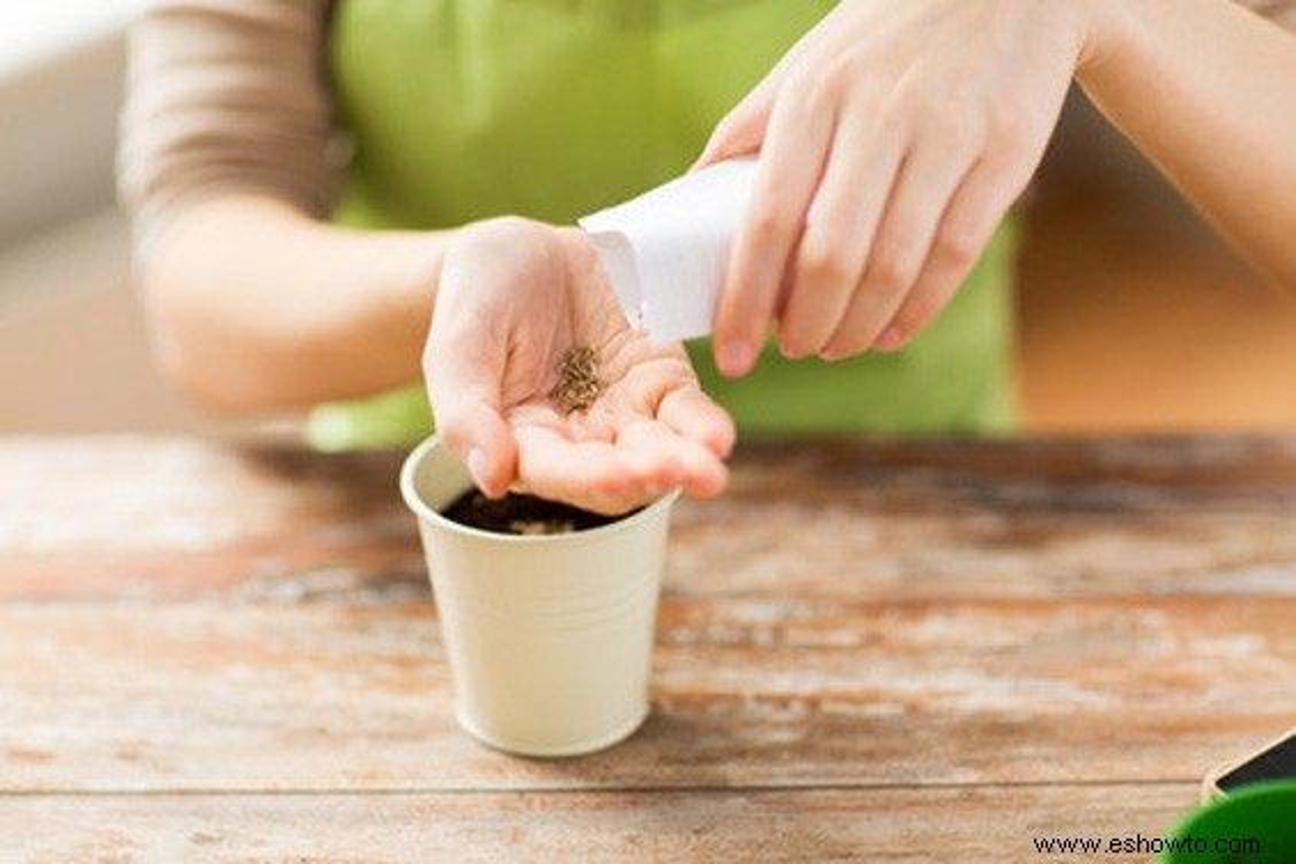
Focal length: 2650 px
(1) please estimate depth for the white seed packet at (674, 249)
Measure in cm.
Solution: 88.3 cm
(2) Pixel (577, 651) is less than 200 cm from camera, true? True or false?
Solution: True
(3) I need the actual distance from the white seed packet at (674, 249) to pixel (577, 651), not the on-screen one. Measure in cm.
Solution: 17.9 cm
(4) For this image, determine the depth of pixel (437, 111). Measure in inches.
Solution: 49.7 in
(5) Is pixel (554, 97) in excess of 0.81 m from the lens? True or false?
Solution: True
